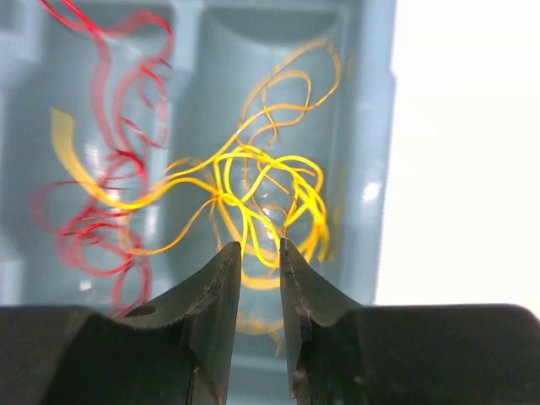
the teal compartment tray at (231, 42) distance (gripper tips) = 7.8 inches
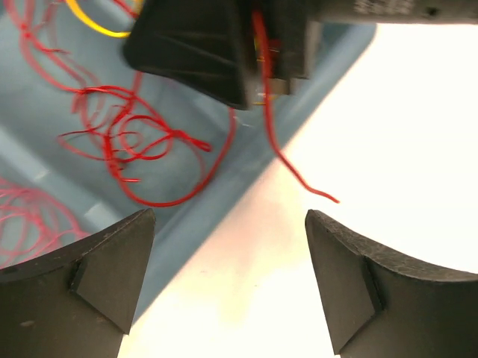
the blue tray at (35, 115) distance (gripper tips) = 8.4 inches
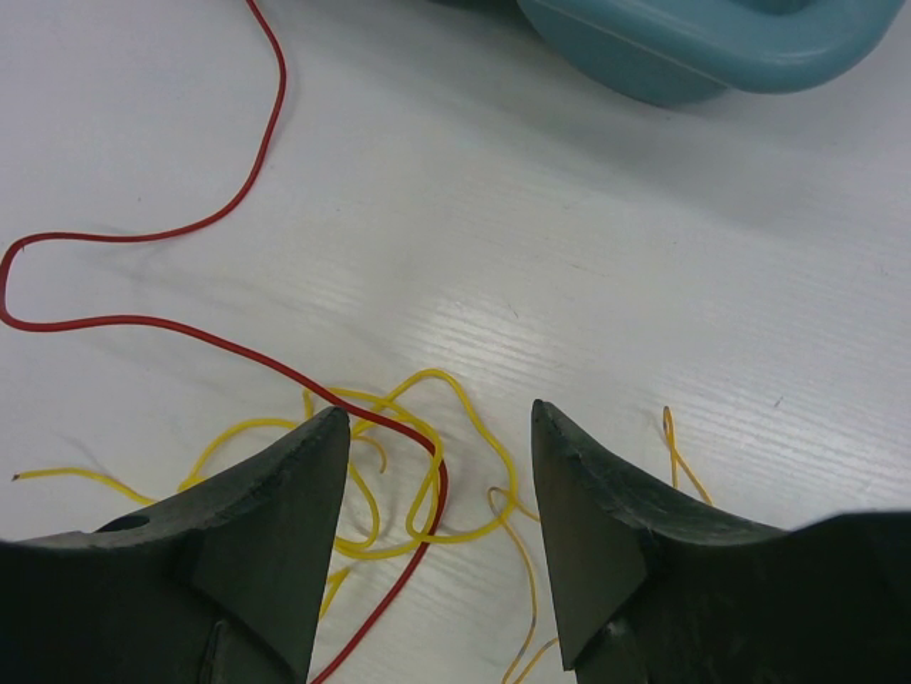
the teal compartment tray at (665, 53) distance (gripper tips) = 5.0 inches
